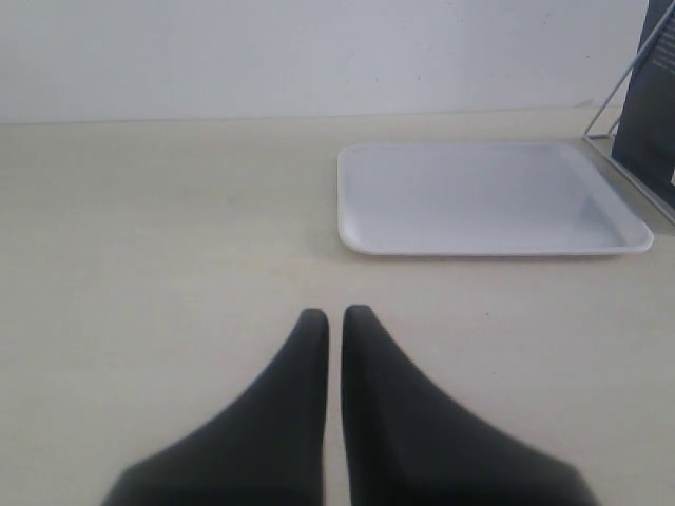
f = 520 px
<question>Is the tray at pixel (480, 201) positioned to the left or right of the gripper in this frame?</question>
<answer>right</answer>
<question>How far forward is the tray at pixel (480, 201), measured from the fingertips along where the gripper points?</question>
<answer>approximately 37.7 cm</answer>
